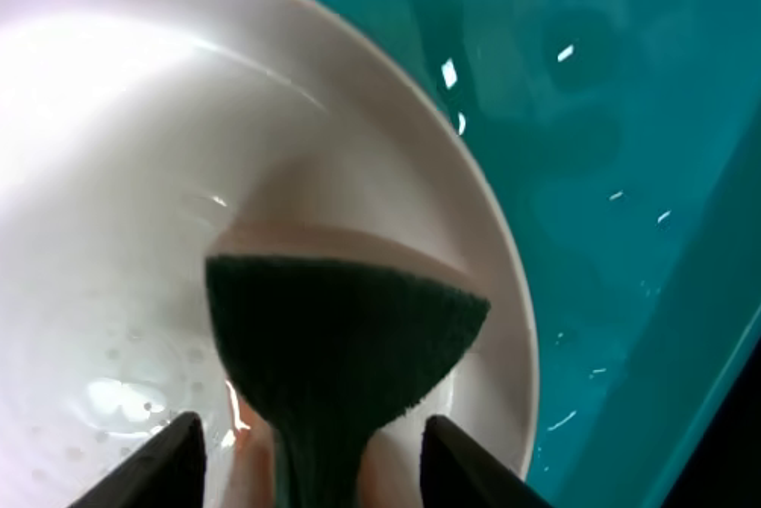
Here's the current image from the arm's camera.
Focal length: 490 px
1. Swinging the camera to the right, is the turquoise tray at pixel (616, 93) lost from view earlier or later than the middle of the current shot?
later
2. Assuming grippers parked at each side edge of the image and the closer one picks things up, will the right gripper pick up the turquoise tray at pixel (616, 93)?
yes
